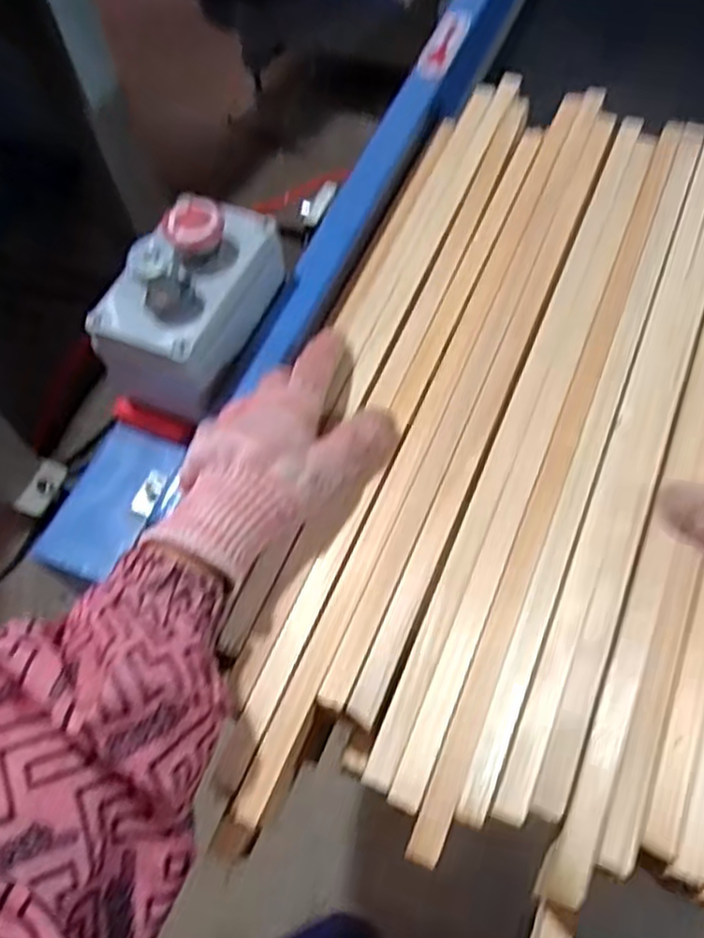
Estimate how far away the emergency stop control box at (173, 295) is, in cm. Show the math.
Opposite edges: (240, 206), (126, 397)
Physical size: about 14.8 cm
Apparent size = sqrt((240 - 126)^2 + (397 - 206)^2) = 222 px
Focal length: about 740 px
Distance from the camera = focal length * physical size / apparent size = 740 * 14.8 / 222 = 49.3 cm
